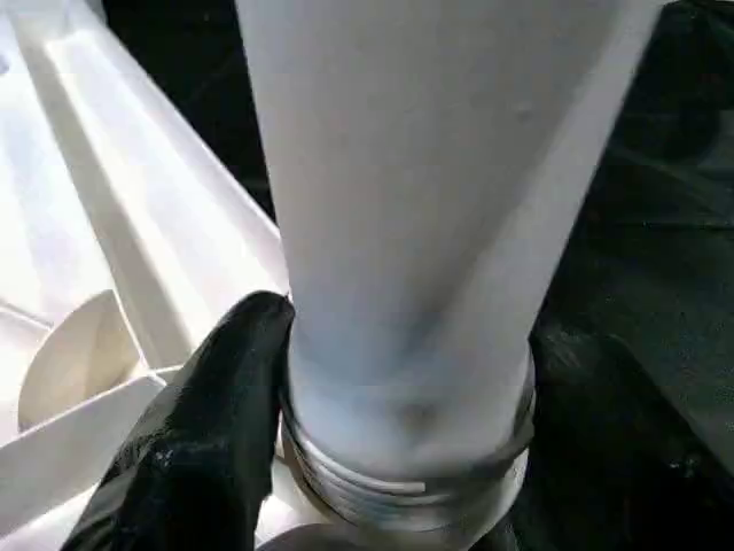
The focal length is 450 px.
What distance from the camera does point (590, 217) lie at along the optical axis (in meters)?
0.185

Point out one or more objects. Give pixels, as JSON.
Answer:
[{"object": "silvery thread rings", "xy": [401, 488]}]

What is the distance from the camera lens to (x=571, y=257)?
169 mm
